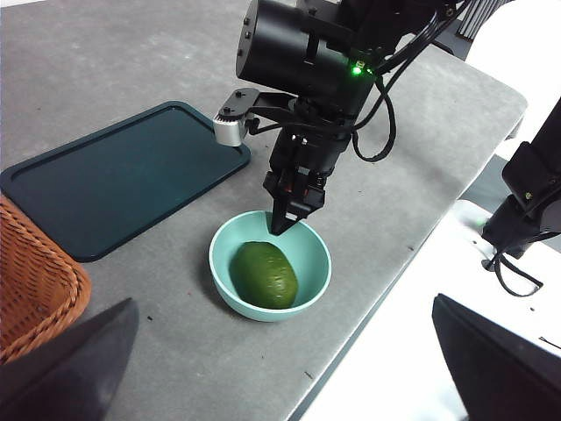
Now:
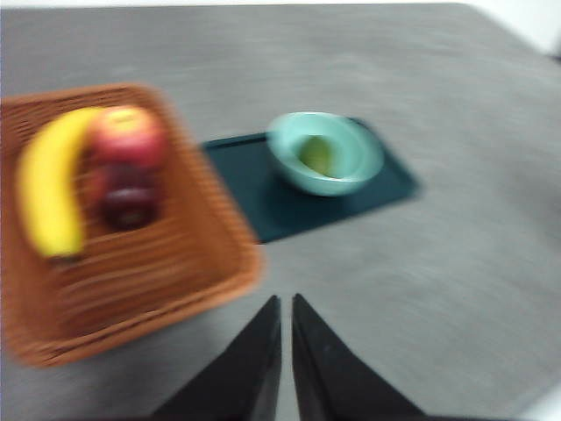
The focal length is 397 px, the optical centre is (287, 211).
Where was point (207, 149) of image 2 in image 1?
[13, 177]
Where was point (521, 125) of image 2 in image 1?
hidden
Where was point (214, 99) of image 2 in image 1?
[8, 118]
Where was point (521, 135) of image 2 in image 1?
hidden
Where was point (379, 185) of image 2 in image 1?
[214, 162]
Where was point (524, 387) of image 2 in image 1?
[375, 299]
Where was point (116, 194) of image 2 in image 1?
out of view
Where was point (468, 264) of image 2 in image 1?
hidden
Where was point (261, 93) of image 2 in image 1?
[64, 98]
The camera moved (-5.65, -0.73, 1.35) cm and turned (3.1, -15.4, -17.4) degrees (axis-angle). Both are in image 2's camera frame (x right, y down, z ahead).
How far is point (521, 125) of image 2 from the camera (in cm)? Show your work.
Match in image 1: hidden, so can't triangulate
Estimated depth ≈ 70.1 cm
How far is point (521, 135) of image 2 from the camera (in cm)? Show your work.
Match in image 1: hidden, so can't triangulate
Estimated depth ≈ 67.9 cm
